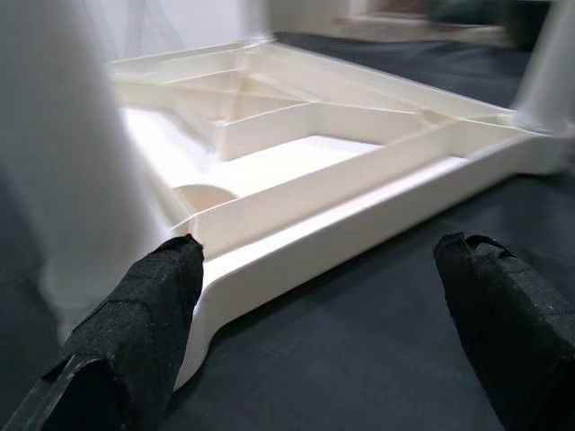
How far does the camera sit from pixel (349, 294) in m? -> 0.193 metres
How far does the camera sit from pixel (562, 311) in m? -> 0.065 metres
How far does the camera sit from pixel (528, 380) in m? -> 0.066 metres
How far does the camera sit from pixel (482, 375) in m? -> 0.079 metres
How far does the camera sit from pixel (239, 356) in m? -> 0.163 metres
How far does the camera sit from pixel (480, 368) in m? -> 0.080 metres
